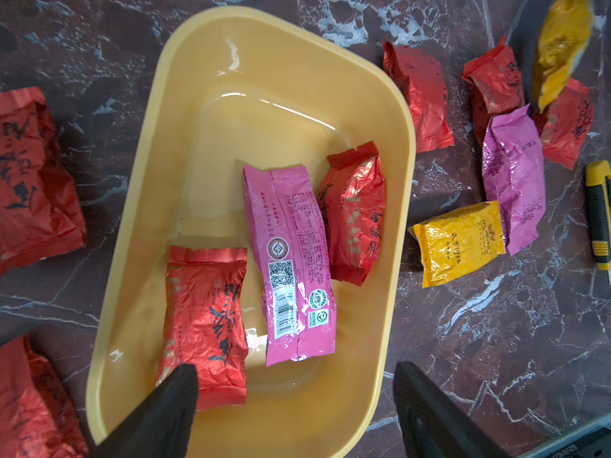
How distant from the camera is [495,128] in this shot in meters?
0.259

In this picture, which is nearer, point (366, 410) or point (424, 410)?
point (424, 410)

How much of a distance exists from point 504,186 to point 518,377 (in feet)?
0.710

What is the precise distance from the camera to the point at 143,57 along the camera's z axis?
0.597 ft

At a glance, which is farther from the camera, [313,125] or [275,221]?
[313,125]

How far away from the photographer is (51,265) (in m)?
0.163

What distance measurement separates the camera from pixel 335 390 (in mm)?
194

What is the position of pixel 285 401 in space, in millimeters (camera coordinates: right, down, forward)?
(-16, 125, 198)

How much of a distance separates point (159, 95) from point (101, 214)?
98 mm

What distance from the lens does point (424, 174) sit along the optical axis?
270 mm

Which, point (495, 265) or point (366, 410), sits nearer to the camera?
point (366, 410)

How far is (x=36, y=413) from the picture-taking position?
0.142m

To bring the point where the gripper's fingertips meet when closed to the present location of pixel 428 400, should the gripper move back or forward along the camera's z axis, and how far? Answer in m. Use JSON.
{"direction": "back", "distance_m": 0.021}

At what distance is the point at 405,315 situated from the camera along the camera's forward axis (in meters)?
0.260

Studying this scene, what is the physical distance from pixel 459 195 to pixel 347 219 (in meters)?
0.174

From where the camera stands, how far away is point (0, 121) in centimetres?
13.4

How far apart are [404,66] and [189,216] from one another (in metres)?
0.218

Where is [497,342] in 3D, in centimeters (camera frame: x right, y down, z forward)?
(21.9, 12.2, 30.4)

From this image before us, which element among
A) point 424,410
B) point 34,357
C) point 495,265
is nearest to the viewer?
point 424,410

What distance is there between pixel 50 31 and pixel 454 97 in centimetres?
35.2

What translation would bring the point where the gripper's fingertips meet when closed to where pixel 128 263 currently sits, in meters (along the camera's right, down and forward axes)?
(-0.084, -0.034, 0.028)

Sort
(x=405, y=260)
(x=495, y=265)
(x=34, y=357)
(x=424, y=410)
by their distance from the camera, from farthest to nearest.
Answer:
(x=495, y=265)
(x=405, y=260)
(x=34, y=357)
(x=424, y=410)

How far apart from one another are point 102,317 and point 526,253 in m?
0.417

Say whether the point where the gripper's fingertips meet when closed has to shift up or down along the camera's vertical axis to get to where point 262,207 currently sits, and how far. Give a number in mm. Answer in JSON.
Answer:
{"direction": "up", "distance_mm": 65}

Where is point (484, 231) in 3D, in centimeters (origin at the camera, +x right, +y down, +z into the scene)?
(16.8, 0.2, 25.0)

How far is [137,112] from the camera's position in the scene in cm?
18.0

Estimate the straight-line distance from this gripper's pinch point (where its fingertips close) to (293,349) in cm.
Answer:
9.6
